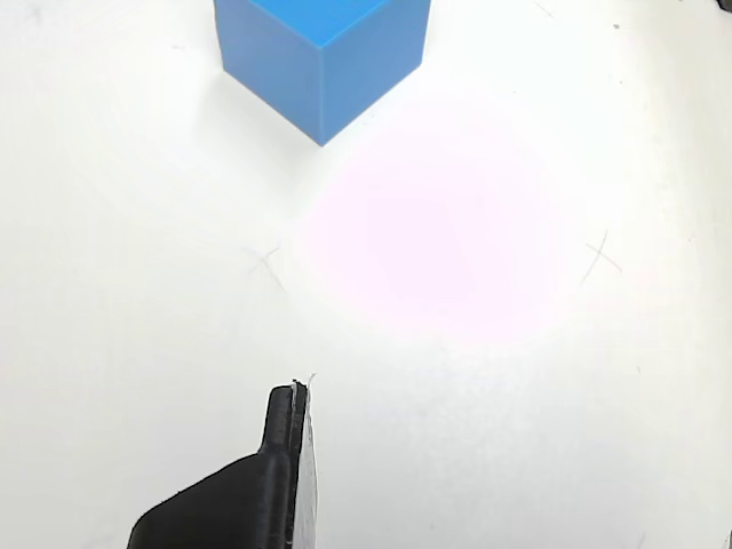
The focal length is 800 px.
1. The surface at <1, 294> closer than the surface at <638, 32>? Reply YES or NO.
YES.
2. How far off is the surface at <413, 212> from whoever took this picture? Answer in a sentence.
It's about 0.247 meters away.
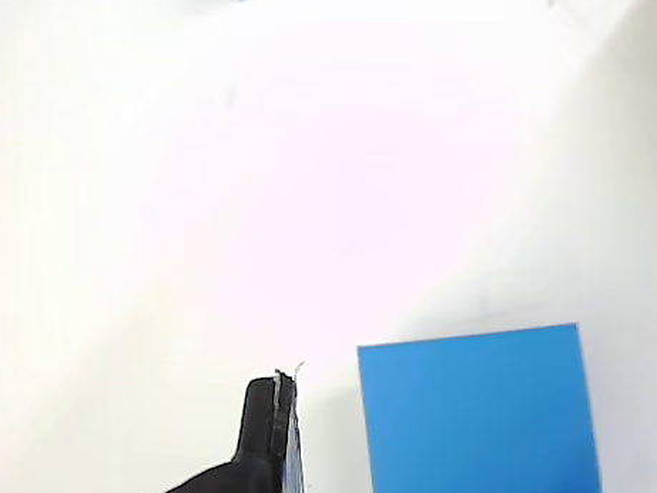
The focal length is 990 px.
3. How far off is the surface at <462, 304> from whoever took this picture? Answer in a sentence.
It's about 0.284 meters away.
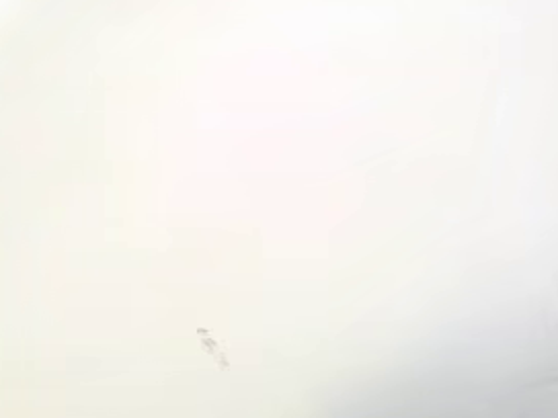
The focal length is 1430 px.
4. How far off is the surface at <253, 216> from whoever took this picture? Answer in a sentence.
It's about 0.162 meters away.
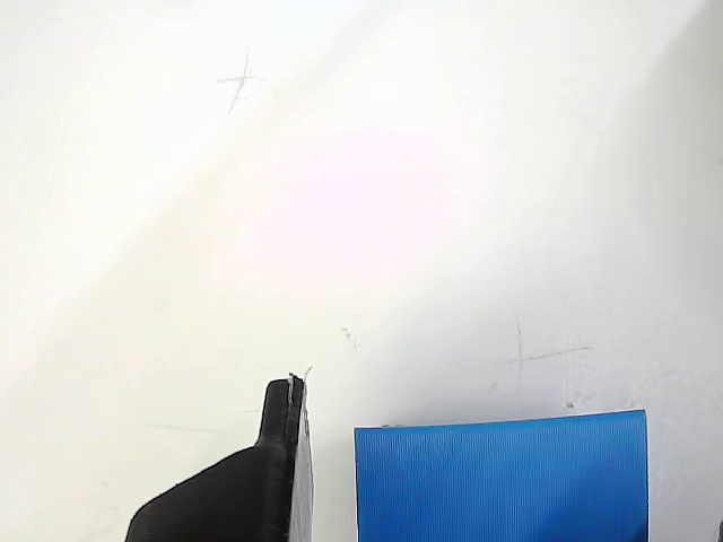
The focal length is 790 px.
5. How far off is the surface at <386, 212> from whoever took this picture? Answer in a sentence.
It's about 0.194 meters away.
